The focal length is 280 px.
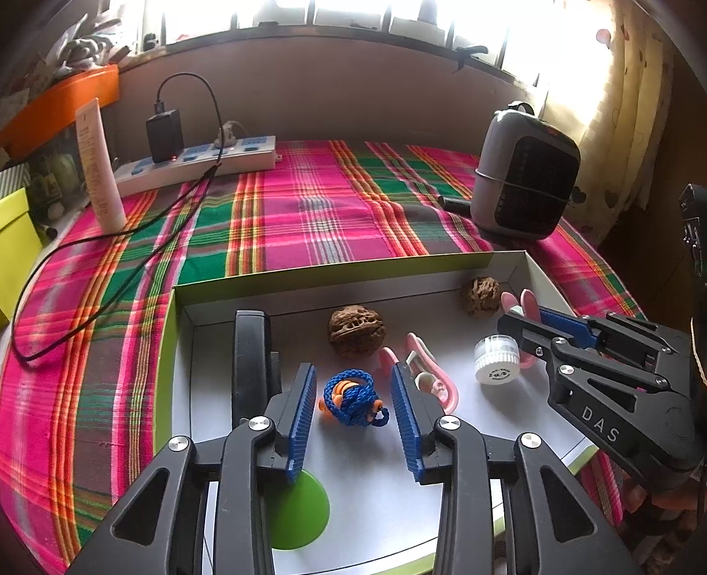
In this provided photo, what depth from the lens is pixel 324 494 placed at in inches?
2.88

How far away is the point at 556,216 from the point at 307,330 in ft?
0.916

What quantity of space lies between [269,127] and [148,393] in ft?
1.543

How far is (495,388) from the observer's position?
14.1cm

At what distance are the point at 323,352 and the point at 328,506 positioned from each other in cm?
8.6

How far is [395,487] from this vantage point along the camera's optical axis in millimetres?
100

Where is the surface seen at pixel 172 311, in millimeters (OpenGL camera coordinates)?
(-91, -11, -117)

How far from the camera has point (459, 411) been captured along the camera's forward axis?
0.129 m

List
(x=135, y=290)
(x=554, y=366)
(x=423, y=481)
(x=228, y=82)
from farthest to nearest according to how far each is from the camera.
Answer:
(x=228, y=82), (x=135, y=290), (x=554, y=366), (x=423, y=481)

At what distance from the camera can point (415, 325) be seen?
166 mm

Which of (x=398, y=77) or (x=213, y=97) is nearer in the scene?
(x=213, y=97)

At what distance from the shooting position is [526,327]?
13.3cm

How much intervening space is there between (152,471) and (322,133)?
1.747ft

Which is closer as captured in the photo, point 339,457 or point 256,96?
point 339,457

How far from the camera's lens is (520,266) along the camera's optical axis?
0.189 meters

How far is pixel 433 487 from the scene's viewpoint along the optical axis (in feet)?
0.330

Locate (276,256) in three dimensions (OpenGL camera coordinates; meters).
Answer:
(-0.057, 0.023, -0.196)

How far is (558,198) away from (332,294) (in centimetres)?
25.1

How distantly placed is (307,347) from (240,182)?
226 mm

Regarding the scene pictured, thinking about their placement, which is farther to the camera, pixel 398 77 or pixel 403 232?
pixel 398 77

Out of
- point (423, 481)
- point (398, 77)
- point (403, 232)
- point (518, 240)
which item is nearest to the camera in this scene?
point (423, 481)

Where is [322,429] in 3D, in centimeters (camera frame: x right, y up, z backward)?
(-1.5, -6.7, -11.7)

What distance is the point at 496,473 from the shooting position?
0.194 ft
